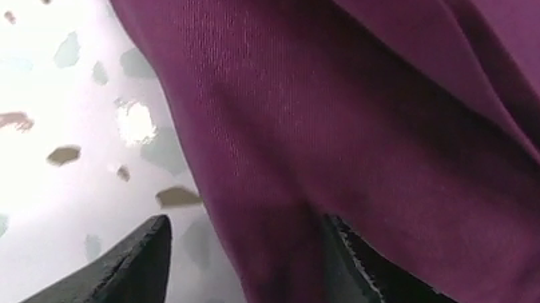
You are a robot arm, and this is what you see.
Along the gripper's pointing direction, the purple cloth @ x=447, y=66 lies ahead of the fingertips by 4.2 centimetres.
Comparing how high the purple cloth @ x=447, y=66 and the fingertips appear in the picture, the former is higher.
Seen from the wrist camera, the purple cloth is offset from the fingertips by 6.1 centimetres right.
